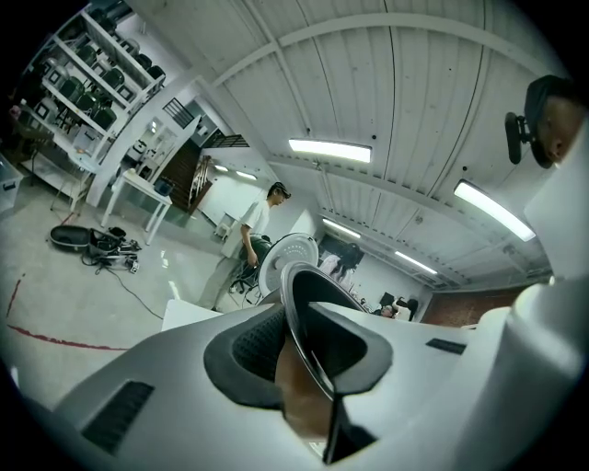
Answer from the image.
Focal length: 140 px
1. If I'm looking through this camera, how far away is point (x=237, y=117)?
About 2.12 m.
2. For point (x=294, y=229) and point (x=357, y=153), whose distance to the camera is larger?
Point (x=294, y=229).
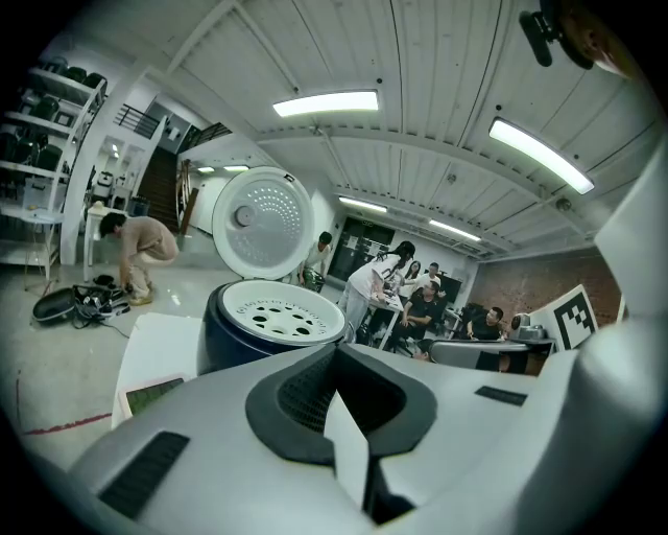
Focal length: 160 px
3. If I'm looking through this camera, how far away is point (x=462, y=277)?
About 3.97 m.
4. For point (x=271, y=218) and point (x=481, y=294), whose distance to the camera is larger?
Point (x=481, y=294).
